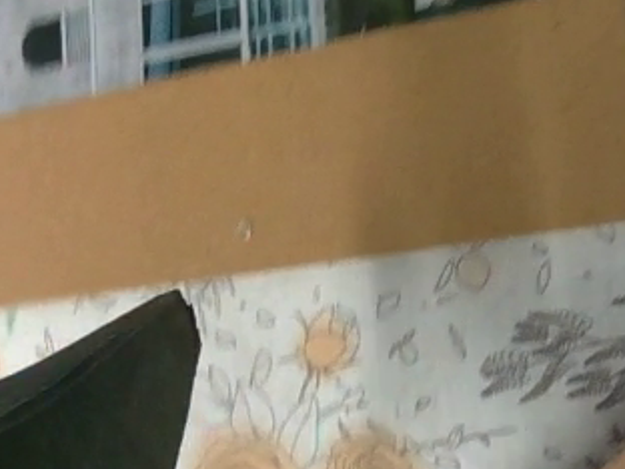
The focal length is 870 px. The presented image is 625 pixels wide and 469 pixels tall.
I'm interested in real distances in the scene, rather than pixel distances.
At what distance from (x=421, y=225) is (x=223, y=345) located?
0.242 ft

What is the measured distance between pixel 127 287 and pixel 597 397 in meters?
0.146

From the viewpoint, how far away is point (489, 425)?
8.52 inches

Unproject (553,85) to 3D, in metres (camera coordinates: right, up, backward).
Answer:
(0.059, 0.036, -0.204)

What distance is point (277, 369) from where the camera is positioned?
250 millimetres

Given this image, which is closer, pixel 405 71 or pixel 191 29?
pixel 405 71

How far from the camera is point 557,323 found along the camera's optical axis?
207 millimetres

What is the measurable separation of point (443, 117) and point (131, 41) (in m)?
0.107

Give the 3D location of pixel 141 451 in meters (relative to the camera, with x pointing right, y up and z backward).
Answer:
(-0.024, -0.031, -0.127)

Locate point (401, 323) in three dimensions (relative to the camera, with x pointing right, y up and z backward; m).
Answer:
(0.024, -0.023, -0.229)

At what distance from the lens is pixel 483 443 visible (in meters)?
0.217

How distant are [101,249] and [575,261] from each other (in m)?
0.149

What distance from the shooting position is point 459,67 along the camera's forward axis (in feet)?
0.709

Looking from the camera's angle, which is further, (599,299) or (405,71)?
(405,71)

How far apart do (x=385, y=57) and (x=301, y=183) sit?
0.042m

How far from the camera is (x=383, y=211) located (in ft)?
0.751

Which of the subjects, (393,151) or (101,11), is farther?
(101,11)

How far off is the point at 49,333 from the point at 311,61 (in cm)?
13.0

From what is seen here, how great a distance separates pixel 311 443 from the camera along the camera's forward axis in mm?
244

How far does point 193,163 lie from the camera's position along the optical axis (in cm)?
26.0

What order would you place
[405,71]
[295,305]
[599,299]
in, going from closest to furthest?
1. [599,299]
2. [405,71]
3. [295,305]

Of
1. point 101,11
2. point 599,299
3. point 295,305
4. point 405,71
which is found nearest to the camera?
point 599,299

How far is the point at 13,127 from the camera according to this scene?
29.9 centimetres
